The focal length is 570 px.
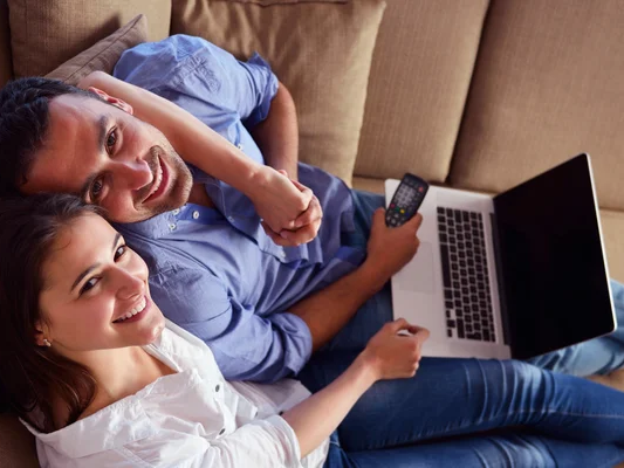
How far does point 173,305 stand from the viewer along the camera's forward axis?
1050 millimetres

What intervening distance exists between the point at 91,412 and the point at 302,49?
2.98ft

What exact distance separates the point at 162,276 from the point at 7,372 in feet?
0.95

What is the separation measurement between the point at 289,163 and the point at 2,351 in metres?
0.72

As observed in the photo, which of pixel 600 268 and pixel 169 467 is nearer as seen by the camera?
pixel 169 467

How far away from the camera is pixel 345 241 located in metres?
1.48

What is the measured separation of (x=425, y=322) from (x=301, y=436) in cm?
43

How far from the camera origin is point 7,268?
0.83 metres

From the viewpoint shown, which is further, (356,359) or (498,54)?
(498,54)

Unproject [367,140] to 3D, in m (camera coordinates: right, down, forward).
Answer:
(0.15, -0.26, 1.62)

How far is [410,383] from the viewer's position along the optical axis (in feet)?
4.22

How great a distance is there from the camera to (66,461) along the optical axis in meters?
0.92

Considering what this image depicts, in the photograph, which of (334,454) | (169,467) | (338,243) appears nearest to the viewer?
(169,467)

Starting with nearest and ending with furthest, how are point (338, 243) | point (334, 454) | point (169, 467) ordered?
point (169, 467) < point (334, 454) < point (338, 243)

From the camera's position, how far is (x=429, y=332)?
4.26ft

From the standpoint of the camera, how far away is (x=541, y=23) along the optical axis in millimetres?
1454

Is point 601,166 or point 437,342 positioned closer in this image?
point 437,342

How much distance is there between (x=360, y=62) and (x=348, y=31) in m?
0.08

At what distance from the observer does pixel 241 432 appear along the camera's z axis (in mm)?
1011

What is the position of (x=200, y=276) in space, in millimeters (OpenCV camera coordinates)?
(-207, 79, 1063)

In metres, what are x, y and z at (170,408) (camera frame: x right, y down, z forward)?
(-0.25, 0.31, 1.01)

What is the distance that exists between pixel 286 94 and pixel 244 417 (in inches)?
29.1

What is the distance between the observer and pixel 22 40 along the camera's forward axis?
1.18 metres
